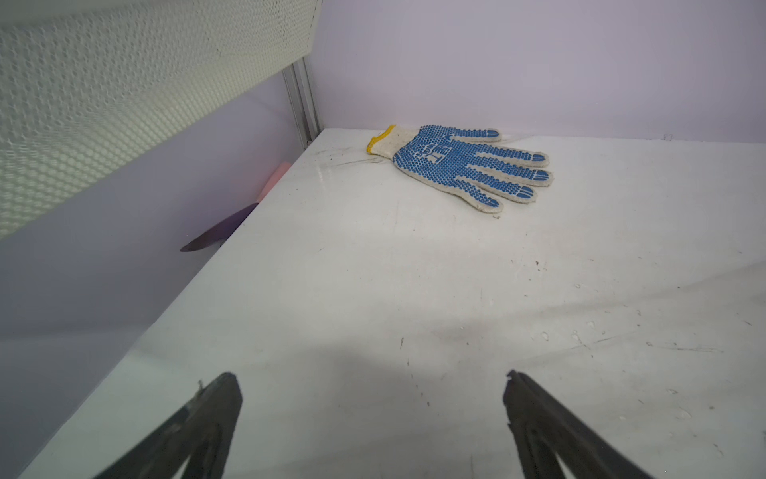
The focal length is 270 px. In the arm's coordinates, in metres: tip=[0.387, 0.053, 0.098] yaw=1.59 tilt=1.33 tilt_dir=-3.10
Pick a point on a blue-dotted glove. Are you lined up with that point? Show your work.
Blue-dotted glove: at (448, 157)
Going straight down, the gripper lands at: (393, 454)
Error right in the image ~ 0.084 m
Error up in the image ~ 0.283 m
Image right, in the arm's axes = (cos(yaw), sin(yaw)) = (cos(1.59), sin(1.59)) = (-0.019, 1.000)
Image up, in the arm's axes = (-sin(yaw), cos(yaw)) = (-1.000, -0.019)
Move = error right * image right + error up * image up = 0.084 * (-0.019, 1.000) + 0.283 * (-1.000, -0.019) = (-0.285, 0.079) m
Target = tip + move = (0.387, 0.053) + (-0.285, 0.079) = (0.102, 0.132) m
Distance to move = sqrt((-0.285)**2 + 0.079**2) = 0.296 m
Lined up (within 0.02 m)? 0.296 >= 0.02, so no
